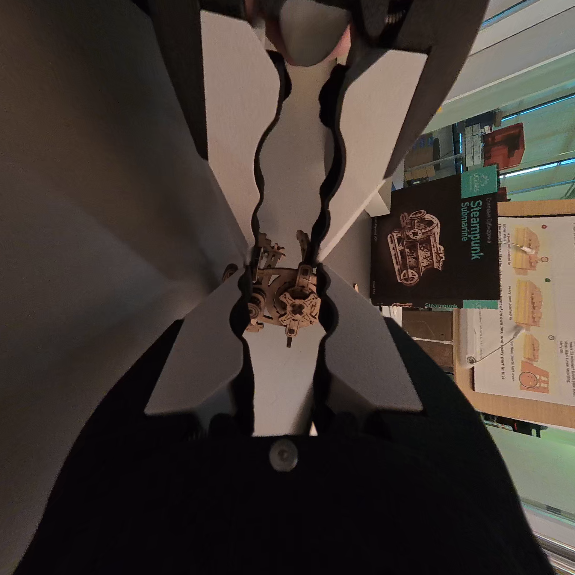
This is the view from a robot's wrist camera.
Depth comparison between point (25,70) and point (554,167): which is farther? point (554,167)
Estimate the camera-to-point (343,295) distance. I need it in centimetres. approximately 10.5 cm
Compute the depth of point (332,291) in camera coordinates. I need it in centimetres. approximately 10.8 cm
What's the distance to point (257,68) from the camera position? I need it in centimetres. approximately 7.7 cm
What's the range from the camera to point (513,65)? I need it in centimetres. approximately 222.4 cm
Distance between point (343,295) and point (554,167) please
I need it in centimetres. approximately 600.3 cm
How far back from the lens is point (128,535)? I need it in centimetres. approximately 4.0 cm
